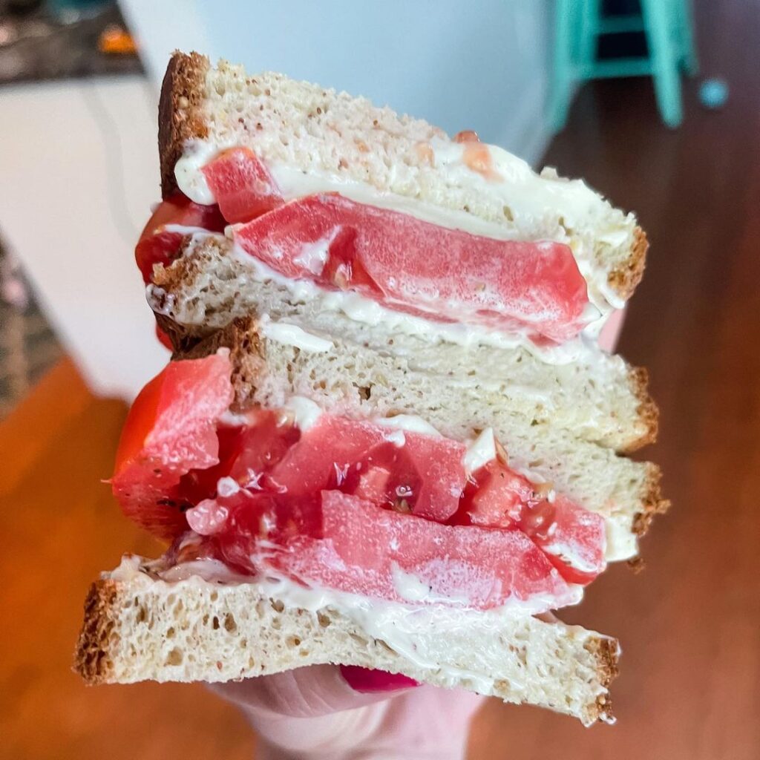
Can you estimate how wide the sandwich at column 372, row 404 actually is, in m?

Probably around 0.097 m.

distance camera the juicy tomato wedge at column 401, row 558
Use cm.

About 19.4 cm.

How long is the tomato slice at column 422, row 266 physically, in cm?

About 6.5 cm, I think.

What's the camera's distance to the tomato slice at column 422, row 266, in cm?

The depth is 19.8 cm.

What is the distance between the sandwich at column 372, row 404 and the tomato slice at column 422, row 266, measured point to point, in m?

Close to 0.027 m.

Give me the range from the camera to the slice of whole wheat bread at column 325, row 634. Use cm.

It's about 20.0 cm away.

